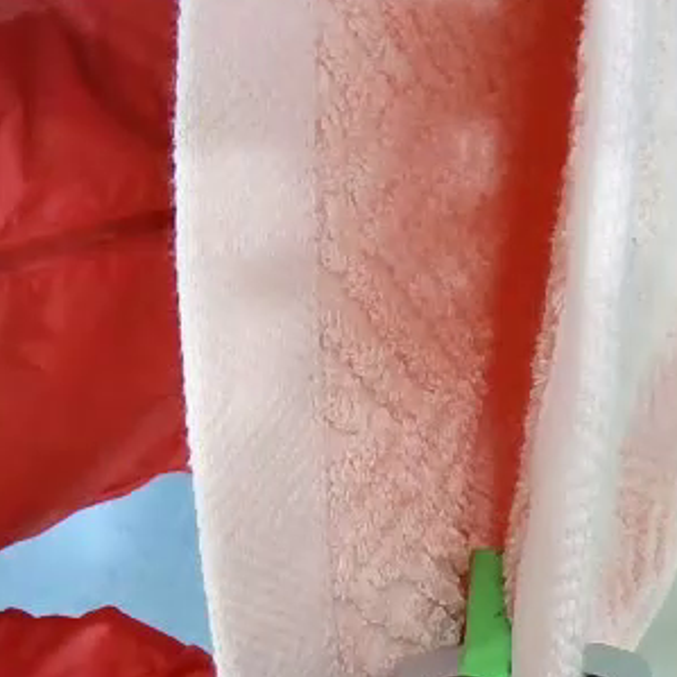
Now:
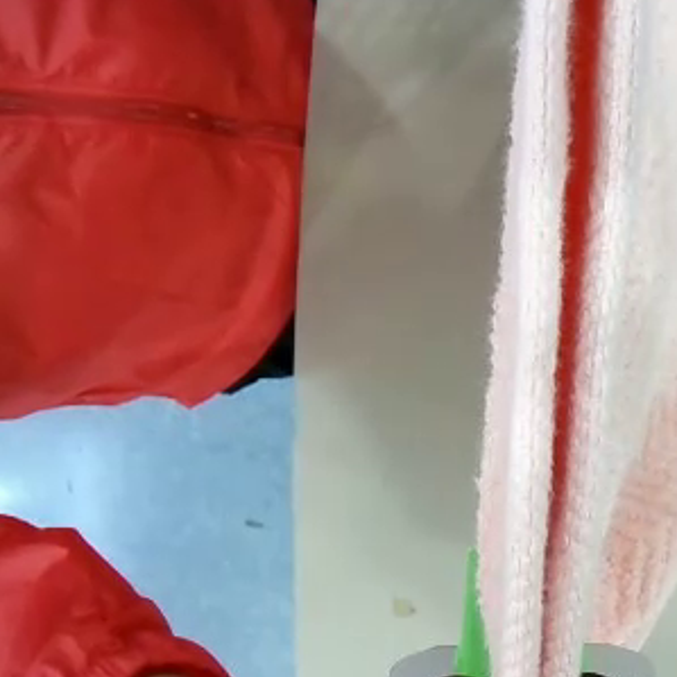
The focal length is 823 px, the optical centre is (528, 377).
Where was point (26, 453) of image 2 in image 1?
hidden
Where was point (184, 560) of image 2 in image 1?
[183, 540]
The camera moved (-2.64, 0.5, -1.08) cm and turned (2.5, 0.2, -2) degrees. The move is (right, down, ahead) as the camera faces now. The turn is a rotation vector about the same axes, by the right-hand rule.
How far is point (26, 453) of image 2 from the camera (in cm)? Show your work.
Match in image 1: hidden, so can't triangulate
Depth ≈ 199.4 cm
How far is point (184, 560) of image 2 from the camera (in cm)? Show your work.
Match in image 1: (183, 540)
Lens distortion: too large to triangulate
Depth ≈ 184.5 cm
